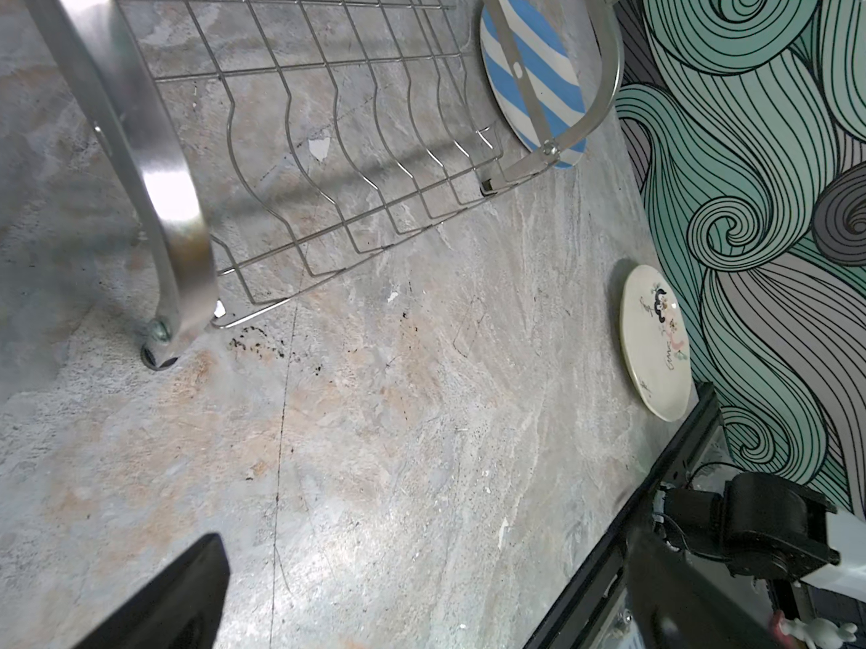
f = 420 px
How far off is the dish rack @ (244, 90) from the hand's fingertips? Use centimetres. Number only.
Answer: 27.9
